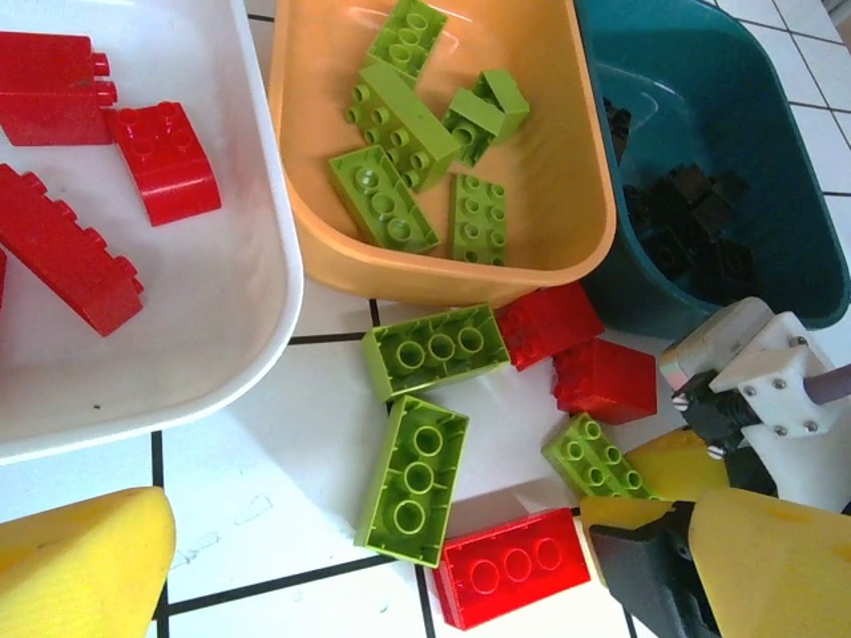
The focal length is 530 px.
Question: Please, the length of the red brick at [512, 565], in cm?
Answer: roughly 7 centimetres

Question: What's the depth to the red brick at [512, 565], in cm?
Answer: roughly 22 centimetres

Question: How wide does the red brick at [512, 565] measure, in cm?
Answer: roughly 3 centimetres

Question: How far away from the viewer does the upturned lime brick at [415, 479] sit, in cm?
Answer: roughly 22 centimetres

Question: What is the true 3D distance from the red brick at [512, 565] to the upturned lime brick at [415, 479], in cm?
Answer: roughly 5 centimetres

